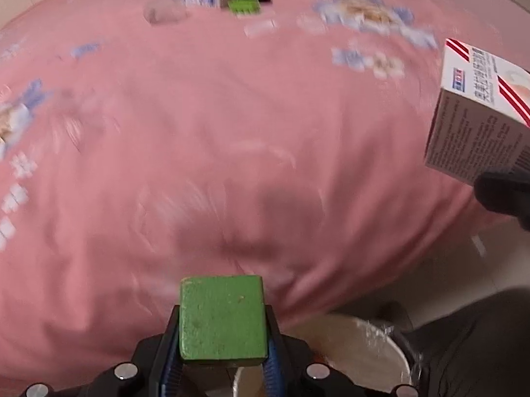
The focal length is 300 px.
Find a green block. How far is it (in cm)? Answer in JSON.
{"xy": [223, 310], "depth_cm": 10.0}
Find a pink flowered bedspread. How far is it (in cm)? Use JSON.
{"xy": [123, 145], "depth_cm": 23.1}
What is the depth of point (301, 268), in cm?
23.8
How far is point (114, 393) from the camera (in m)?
0.068
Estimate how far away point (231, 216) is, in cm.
20.9
